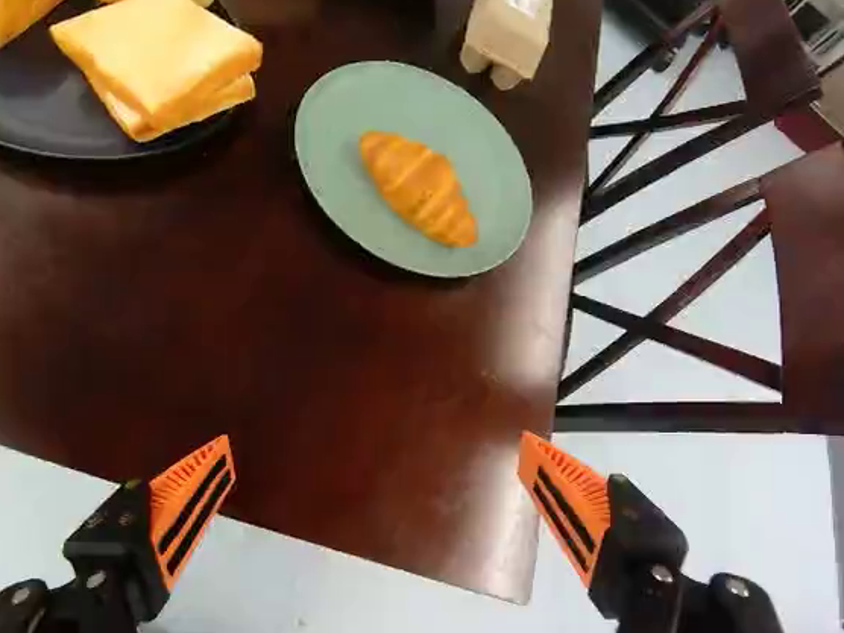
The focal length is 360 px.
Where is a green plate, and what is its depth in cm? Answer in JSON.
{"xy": [328, 140], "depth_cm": 34.1}
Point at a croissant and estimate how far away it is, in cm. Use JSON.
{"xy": [419, 188], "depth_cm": 32.5}
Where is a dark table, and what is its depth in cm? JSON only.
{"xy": [316, 375], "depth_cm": 28.6}
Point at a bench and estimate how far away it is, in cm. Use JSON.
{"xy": [286, 330], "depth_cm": 28.9}
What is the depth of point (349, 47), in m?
0.399
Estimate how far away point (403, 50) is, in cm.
42.5
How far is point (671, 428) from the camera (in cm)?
44.2
